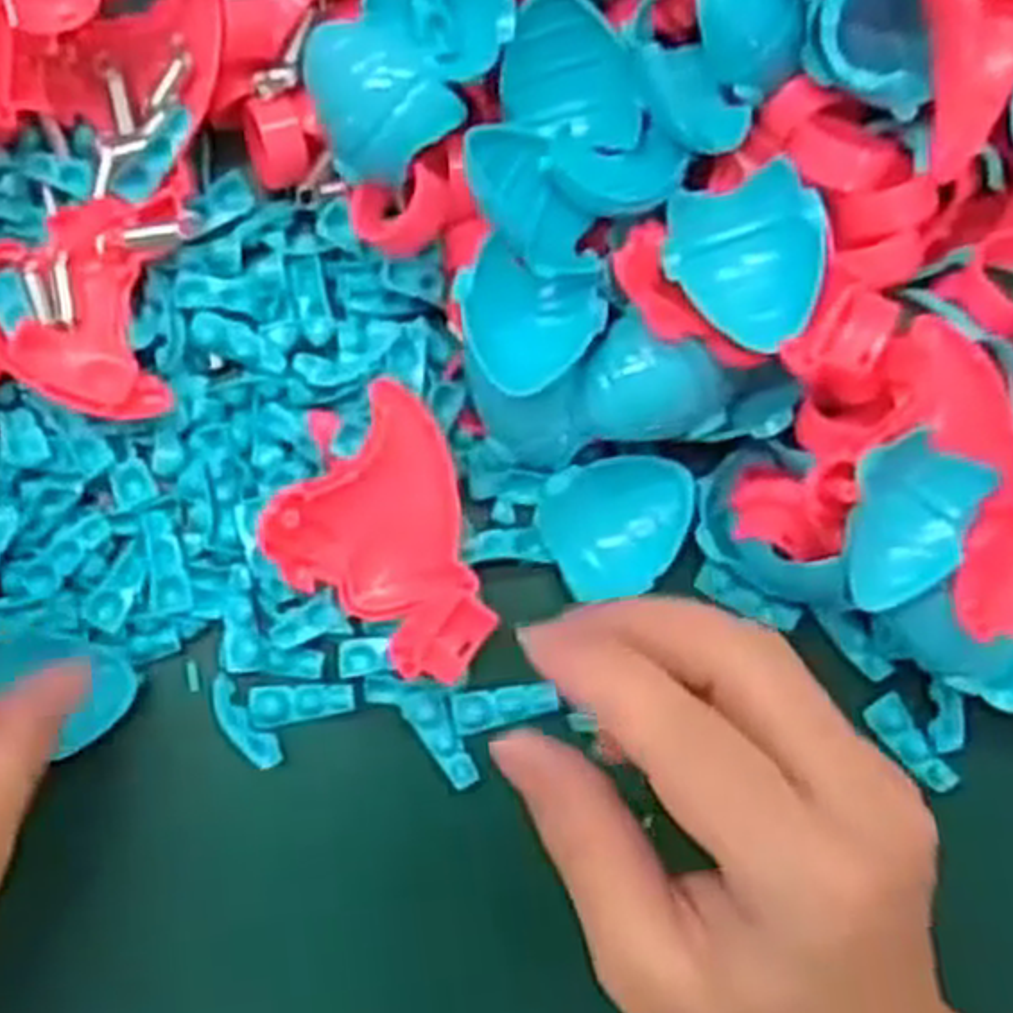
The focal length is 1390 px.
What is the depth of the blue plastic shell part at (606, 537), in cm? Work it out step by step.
Opposite edges: (534, 518), (695, 518)
Actual span ≈ 4.5 cm
Span in pixels = 695 − 534 = 161 px
Depth = focal length × actual span ÷ span in pixels = 1390 × 4.5 ÷ 161 = 38.9 cm
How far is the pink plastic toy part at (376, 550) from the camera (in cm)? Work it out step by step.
Opposite edges: (274, 495), (470, 669)
Actual span ≈ 7.1 cm
Span in pixels = √((470 − 274)² + (669 − 495)²) = 262 px
Depth = focal length × actual span ÷ span in pixels = 1390 × 7.1 ÷ 262 = 37.7 cm
